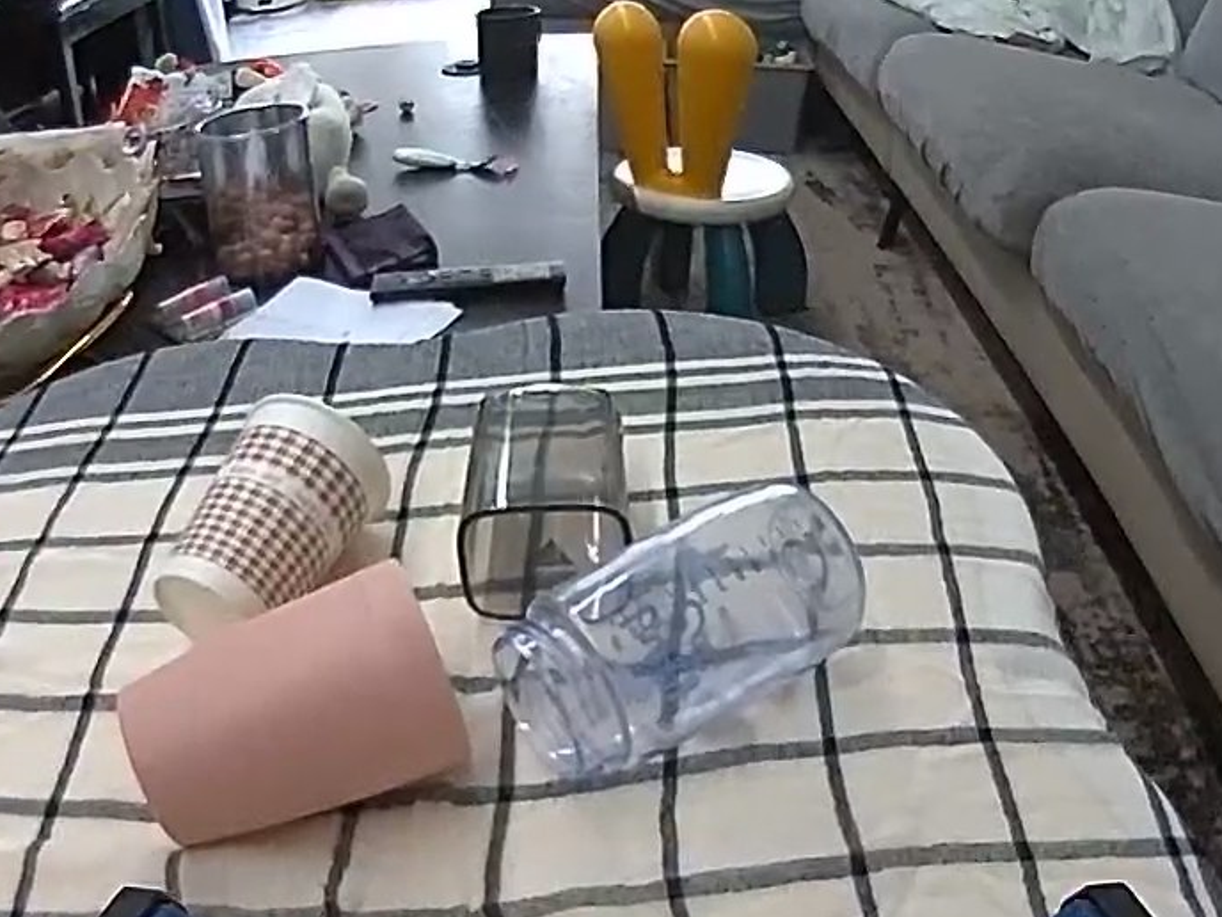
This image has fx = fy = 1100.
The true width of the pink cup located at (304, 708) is 6.7cm.
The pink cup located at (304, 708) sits 33.6cm from the camera.
